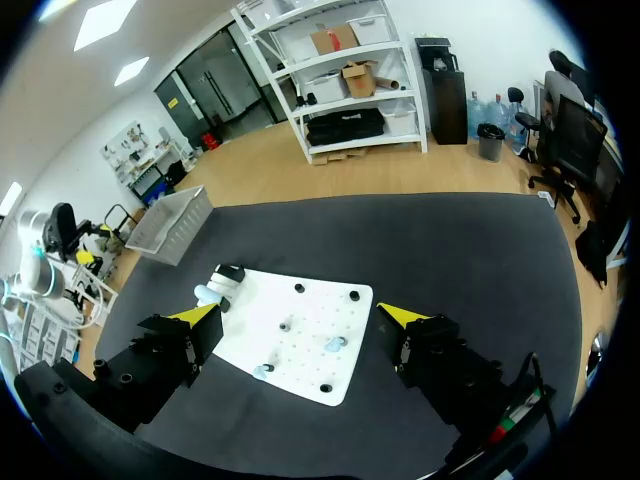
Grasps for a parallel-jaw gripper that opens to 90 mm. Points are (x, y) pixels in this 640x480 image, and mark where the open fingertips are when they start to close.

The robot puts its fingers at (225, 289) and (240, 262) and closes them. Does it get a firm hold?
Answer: Yes

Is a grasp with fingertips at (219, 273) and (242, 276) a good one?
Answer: No

